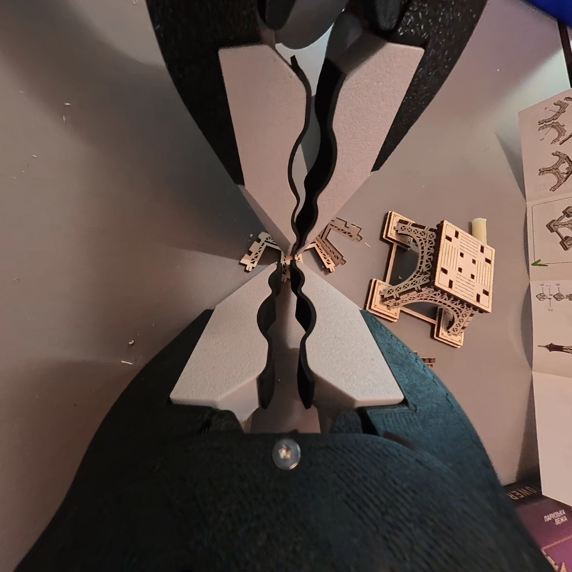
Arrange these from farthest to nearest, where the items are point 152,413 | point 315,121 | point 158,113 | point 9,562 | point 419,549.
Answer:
point 315,121 > point 158,113 > point 9,562 > point 152,413 > point 419,549

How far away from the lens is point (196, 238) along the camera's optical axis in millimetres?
146

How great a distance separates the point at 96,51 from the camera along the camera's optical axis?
151 millimetres

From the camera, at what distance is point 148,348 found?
12.7 centimetres

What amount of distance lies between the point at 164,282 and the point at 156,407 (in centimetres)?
8.9

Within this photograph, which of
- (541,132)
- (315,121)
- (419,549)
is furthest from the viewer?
(541,132)

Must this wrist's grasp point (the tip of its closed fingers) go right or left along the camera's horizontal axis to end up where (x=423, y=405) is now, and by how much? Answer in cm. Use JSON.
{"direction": "right", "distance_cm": 3.6}

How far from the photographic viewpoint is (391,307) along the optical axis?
166mm

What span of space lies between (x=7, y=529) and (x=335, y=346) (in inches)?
6.15

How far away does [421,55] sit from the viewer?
74 millimetres

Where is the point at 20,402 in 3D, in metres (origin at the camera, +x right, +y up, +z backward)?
(-0.120, -0.053, -0.109)

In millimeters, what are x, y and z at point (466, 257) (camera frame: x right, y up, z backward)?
(116, 18, -155)

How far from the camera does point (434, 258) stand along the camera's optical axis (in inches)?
5.90

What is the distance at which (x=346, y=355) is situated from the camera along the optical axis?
0.248 ft

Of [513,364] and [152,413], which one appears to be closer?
[152,413]

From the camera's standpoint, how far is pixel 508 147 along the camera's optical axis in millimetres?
256

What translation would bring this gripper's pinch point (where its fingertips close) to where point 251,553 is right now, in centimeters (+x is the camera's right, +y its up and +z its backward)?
(-0.5, -5.7, 11.5)

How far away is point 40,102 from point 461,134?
334 mm

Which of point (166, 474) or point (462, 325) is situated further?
point (462, 325)

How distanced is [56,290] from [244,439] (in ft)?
0.430

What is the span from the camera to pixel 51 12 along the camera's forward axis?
148 millimetres

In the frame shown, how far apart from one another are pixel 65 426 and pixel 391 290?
192 mm

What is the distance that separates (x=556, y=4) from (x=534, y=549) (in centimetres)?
63.1

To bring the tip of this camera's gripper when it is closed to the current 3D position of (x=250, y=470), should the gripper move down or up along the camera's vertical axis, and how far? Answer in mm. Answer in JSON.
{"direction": "down", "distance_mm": 51}

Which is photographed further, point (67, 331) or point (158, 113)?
point (158, 113)

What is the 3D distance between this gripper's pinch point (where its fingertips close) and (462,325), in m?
0.133

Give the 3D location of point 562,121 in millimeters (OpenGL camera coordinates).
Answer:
(252, 150, -218)
